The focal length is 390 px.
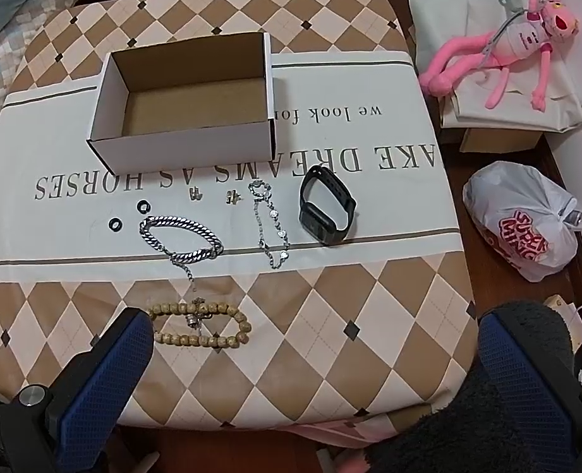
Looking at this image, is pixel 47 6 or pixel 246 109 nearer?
pixel 246 109

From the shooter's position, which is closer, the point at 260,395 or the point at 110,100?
the point at 260,395

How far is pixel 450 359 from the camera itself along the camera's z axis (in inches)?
13.16

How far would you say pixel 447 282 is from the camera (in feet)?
1.175

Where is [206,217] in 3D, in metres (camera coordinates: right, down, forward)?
(-0.083, -0.018, 0.377)

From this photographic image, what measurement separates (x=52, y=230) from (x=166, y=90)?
0.210 m

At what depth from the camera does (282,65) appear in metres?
0.442

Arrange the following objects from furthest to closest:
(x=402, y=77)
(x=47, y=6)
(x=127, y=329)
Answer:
(x=47, y=6) → (x=402, y=77) → (x=127, y=329)

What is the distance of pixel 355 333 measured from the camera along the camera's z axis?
343mm

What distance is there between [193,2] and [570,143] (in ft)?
2.855

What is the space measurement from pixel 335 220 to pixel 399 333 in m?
0.125

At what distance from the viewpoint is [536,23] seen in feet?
2.154

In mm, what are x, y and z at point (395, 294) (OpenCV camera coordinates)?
(97, 56, 355)

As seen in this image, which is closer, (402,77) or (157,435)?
(402,77)

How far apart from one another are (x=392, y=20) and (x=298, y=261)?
370mm

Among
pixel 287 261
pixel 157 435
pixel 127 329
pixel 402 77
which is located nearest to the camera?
pixel 127 329

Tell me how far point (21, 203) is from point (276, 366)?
34.2 cm

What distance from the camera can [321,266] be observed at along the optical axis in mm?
363

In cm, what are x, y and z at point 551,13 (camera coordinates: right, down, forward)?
(56.4, -47.3, 60.0)

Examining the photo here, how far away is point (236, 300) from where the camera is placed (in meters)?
0.352

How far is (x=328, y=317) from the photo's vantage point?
1.142 feet

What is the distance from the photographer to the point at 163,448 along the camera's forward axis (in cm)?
68.5

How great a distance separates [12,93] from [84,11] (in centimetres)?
17.9
